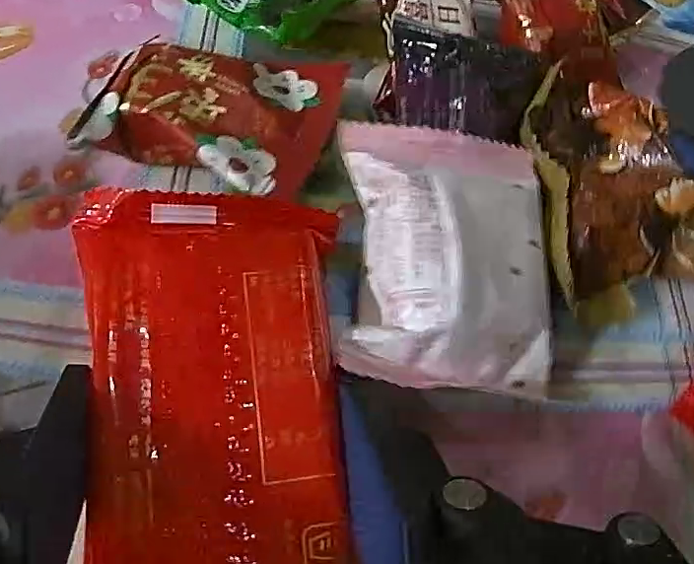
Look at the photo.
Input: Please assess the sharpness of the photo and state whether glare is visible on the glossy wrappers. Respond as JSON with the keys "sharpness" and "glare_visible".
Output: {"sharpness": "soft", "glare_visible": true}
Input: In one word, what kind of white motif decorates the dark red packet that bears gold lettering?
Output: Flowers
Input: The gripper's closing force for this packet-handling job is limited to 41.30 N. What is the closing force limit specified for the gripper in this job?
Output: The closing force limit is 41.30 N.
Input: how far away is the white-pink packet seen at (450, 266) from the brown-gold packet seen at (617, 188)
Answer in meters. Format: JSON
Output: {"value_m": 0.053}
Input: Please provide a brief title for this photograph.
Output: Assorted Wrapped Packets on a Patterned Cloth
